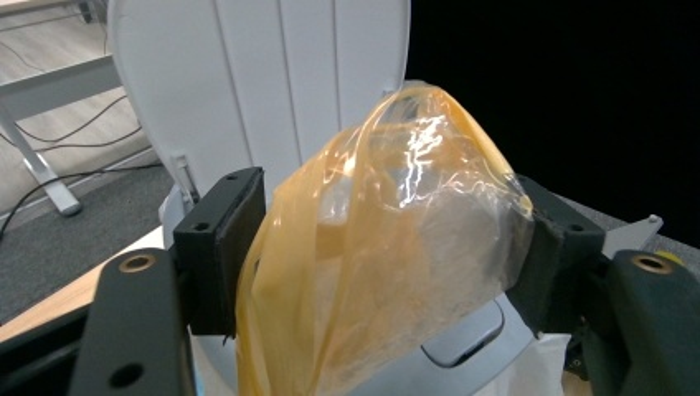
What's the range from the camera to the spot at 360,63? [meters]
Around 0.225 m.
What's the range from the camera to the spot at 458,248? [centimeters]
Around 8.2 cm.
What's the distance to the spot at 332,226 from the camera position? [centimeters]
Around 7.7 cm.
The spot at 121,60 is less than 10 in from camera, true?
Yes.
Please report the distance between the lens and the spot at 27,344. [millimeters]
Around 63 mm.
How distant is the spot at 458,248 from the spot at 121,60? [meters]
Around 0.163 m.
